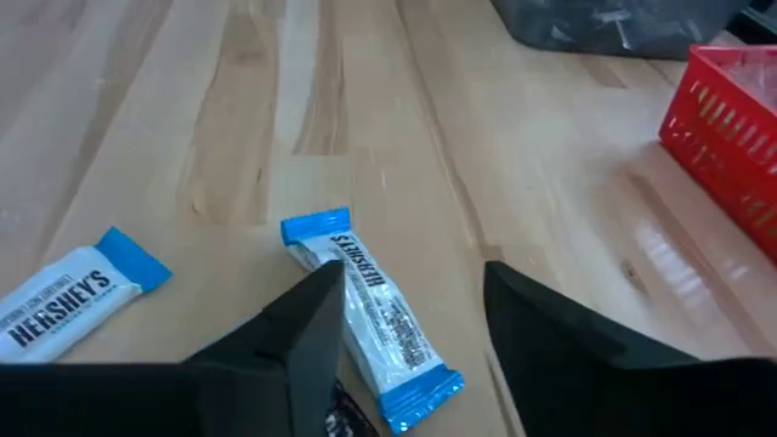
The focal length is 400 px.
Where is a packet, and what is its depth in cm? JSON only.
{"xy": [408, 376], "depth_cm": 13.5}
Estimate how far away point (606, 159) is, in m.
0.24
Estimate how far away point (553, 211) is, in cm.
21.0
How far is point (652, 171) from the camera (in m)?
0.24
